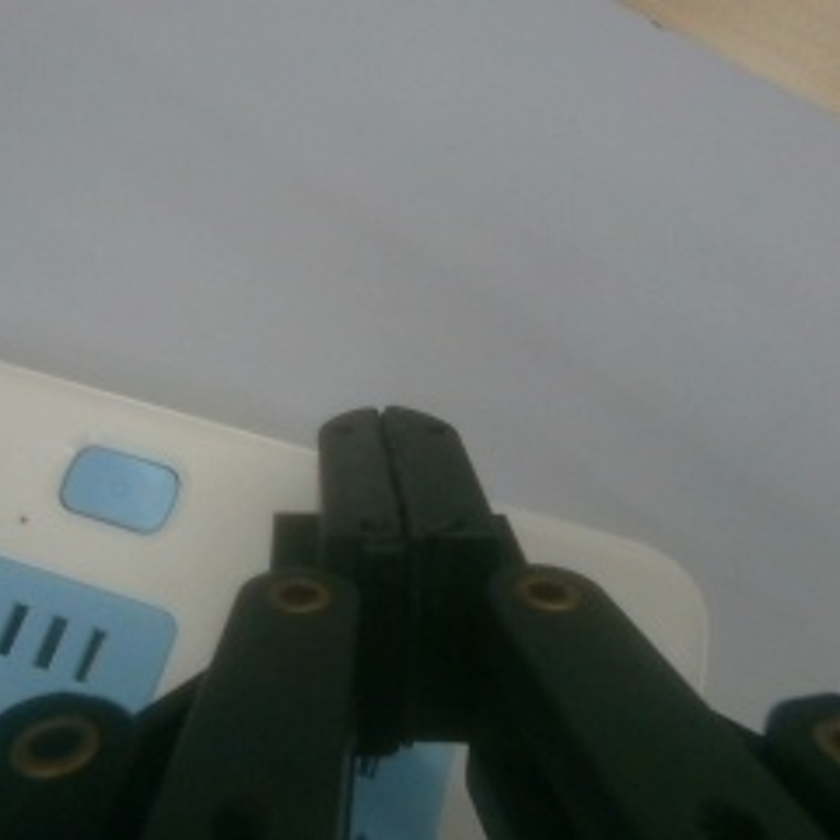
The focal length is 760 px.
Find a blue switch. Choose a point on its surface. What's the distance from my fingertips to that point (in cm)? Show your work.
Where the fingertips would meet: at (374, 464), depth: about 11.2 cm
Blue switch: at (120, 484), depth: about 12.1 cm
Forward = object depth - fingertip depth = 12.1 - 11.2 = 0.9 cm
Right of the fingertips: about -4.0 cm
Down from the fingertips: about 0.4 cm
Straight-line distance = sqrt(forward^2 + right^2 + down^2) = sqrt(0.9^2 + (-4.0)^2 + 0.4^2) = 4.1 cm
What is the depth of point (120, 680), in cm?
10.9
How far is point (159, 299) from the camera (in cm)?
17.0
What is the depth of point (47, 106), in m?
0.193
